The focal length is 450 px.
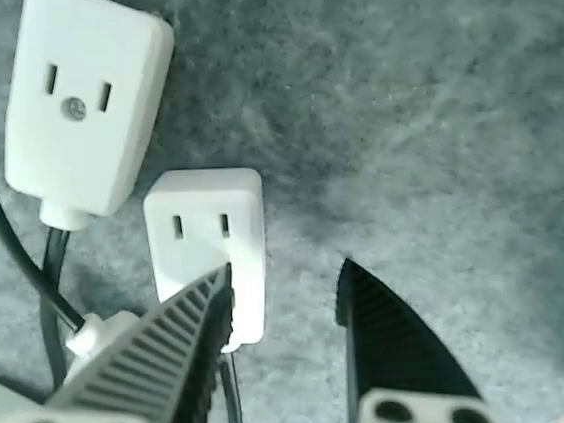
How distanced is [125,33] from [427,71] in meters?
0.08

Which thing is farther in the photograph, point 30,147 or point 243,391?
point 243,391

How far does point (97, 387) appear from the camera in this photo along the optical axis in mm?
82

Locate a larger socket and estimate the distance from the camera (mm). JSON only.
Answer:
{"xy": [87, 93], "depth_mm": 108}

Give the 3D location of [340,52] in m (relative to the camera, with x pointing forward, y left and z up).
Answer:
(0.119, -0.015, 0.042)

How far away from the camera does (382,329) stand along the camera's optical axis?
10.0cm

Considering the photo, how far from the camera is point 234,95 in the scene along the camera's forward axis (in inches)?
4.88

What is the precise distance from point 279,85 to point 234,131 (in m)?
0.02

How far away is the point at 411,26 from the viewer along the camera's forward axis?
115 millimetres

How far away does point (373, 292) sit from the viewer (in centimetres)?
11.4

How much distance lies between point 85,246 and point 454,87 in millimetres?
119

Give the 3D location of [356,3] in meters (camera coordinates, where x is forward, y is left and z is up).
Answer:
(0.114, -0.019, 0.053)

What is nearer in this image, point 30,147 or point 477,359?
point 30,147

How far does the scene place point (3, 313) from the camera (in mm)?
157

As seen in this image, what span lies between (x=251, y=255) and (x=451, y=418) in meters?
0.07

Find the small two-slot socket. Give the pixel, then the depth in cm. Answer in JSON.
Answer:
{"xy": [206, 231], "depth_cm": 12.3}

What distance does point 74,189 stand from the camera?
0.12 m

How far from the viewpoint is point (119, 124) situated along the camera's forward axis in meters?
0.11

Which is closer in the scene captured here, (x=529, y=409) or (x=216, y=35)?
(x=216, y=35)
